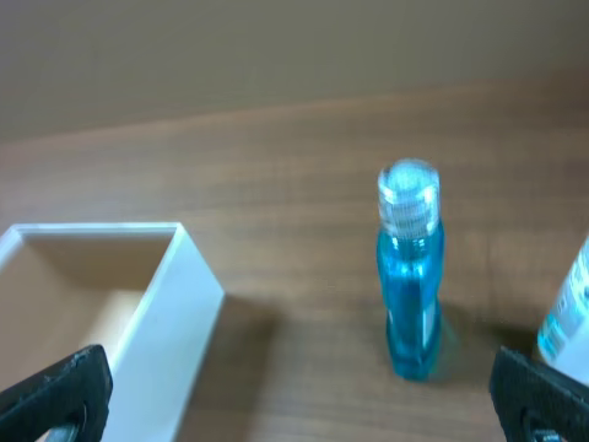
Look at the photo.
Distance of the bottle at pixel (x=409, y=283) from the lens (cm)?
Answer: 21.4
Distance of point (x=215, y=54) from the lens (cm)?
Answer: 58.2
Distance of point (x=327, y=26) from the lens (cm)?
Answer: 52.7
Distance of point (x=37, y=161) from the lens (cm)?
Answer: 68.8
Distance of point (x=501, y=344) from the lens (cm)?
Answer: 30.3
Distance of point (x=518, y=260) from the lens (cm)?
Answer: 35.0
